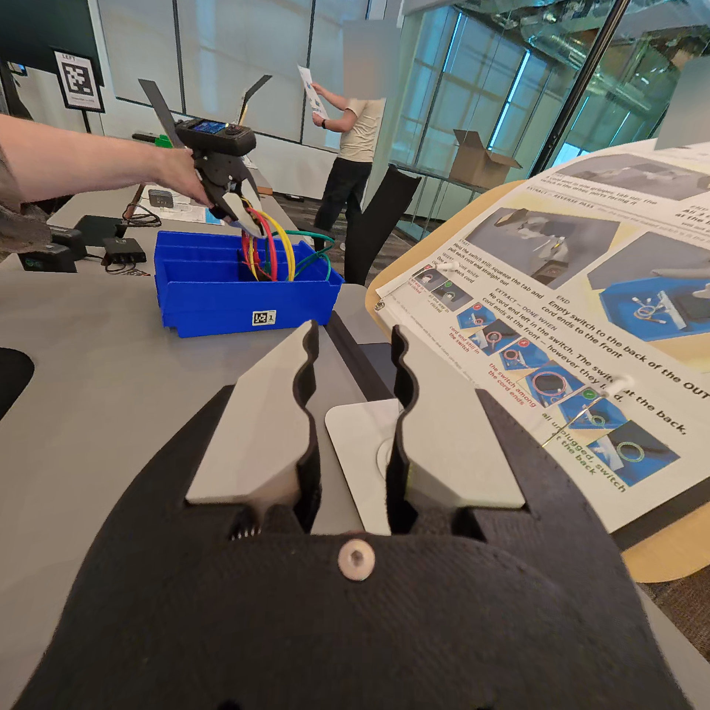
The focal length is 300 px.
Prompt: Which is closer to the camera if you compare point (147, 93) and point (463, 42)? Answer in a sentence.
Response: Checking point (147, 93) against point (463, 42), the one with less depth is point (147, 93).

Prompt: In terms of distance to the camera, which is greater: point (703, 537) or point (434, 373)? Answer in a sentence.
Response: Of point (703, 537) and point (434, 373), the one with the larger depth is point (703, 537).

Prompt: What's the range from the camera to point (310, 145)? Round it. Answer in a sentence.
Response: From where the picture was taken, point (310, 145) is about 459 centimetres away.

